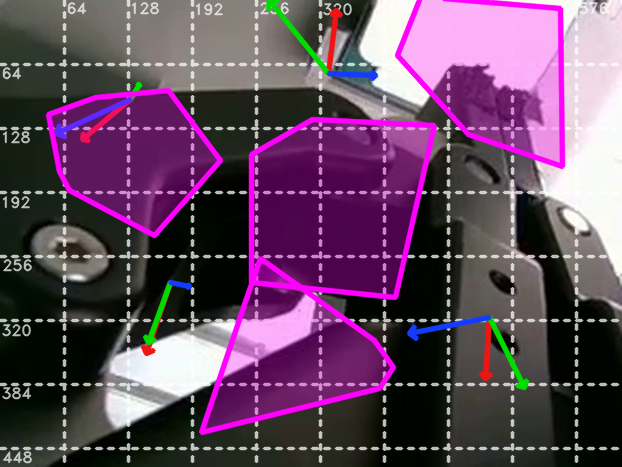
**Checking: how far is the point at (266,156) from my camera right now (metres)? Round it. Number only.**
0.10

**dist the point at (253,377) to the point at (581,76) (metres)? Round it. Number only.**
0.15

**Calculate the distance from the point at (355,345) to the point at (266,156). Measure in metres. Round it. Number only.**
0.03

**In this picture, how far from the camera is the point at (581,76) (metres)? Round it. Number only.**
0.20

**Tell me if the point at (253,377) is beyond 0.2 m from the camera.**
no

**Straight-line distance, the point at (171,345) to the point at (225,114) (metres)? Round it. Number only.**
0.19

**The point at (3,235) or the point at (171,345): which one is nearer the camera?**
point at (3,235)

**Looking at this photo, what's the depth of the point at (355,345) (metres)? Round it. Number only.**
0.09

